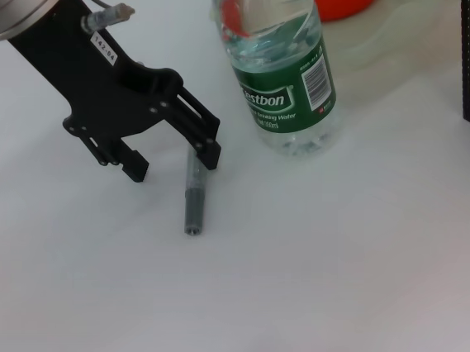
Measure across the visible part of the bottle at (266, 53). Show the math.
Actual span ≈ 5.3 cm
Edge pixels: (232, 63), (321, 37)
Span in pixels = sqrt((321 - 232)^2 + (63 - 37)^2) = 93 px
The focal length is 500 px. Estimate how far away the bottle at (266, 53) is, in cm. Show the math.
Distance from the camera = focal length * actual span / span in pixels = 500 * 5.3 / 93 = 28.5 cm
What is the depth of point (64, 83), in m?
0.286
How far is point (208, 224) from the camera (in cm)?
32.9
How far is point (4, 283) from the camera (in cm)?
36.1
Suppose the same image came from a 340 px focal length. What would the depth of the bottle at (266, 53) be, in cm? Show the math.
Distance from the camera = focal length * actual span / span in pixels = 340 * 5.3 / 93 = 19.4 cm
